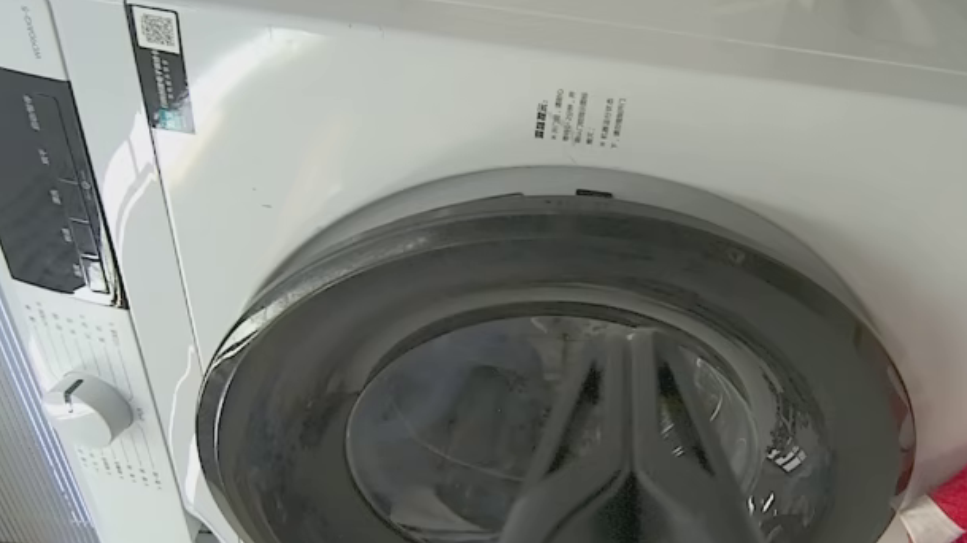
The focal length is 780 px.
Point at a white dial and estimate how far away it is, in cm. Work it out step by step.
Location: (88, 408)
Edge pixels: (57, 382), (113, 438)
Apparent size = √((113 − 57)² + (438 − 382)²) = 79 px
Real size ≈ 5.4 cm
Distance from the camera = focal length × real size ÷ apparent size = 780 × 5.4 ÷ 79 = 53.3 cm
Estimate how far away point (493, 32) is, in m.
0.406
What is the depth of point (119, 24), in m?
0.387
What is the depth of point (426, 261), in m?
0.397
